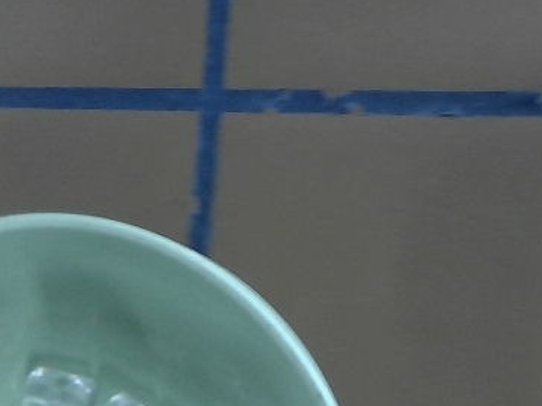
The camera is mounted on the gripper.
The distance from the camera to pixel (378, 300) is 27.0 cm.
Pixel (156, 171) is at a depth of 29.5 cm.
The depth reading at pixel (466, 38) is 26.5 cm.
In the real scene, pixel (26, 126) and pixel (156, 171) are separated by 6.6 cm, point to point.
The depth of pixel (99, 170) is 30.1 cm.
